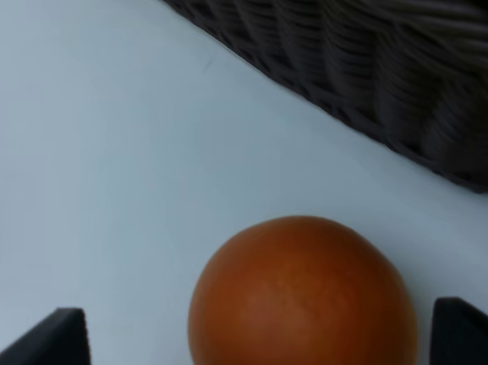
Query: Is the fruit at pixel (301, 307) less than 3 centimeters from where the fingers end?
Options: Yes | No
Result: Yes
